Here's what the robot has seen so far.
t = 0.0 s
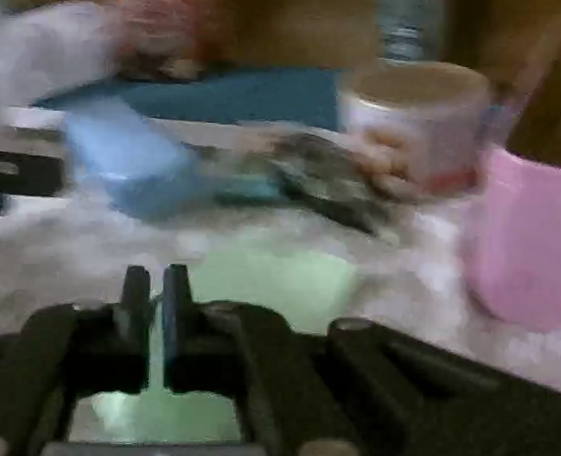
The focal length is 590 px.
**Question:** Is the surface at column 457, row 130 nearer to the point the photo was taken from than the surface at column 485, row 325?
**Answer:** no

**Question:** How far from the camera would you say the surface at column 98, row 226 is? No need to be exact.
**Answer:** The photo places the surface at column 98, row 226 at a depth of 31 centimeters.

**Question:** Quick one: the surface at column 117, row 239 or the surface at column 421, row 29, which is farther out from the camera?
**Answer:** Of the surface at column 421, row 29 and the surface at column 117, row 239, the one with the larger depth is the surface at column 421, row 29.

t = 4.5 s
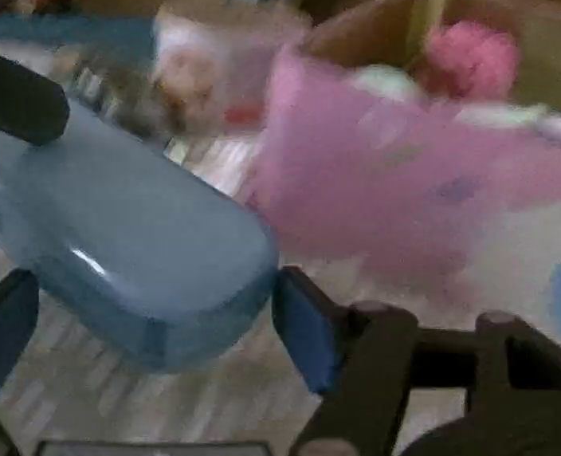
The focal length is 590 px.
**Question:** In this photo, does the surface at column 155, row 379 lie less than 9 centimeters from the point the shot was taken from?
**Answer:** no

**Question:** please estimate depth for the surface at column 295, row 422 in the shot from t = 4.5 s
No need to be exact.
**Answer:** As far as I can tell, the surface at column 295, row 422 in the shot from t = 4.5 s is 16 centimeters from the camera.

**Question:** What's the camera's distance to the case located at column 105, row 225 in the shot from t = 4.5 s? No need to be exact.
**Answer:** The case located at column 105, row 225 in the shot from t = 4.5 s sits 12 centimeters from the camera.

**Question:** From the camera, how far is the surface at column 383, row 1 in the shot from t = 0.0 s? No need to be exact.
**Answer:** From where the picture was taken, the surface at column 383, row 1 in the shot from t = 0.0 s is about 50 centimeters away.

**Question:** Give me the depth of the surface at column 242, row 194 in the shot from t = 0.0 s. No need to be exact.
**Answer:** As far as I can tell, the surface at column 242, row 194 in the shot from t = 0.0 s is 32 centimeters from the camera.

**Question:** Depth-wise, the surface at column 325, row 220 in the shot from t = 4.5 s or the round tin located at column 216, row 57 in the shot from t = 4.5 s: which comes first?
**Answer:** Looking at the surface at column 325, row 220 in the shot from t = 4.5 s and the round tin located at column 216, row 57 in the shot from t = 4.5 s, the camera sits closer to the surface at column 325, row 220 in the shot from t = 4.5 s.

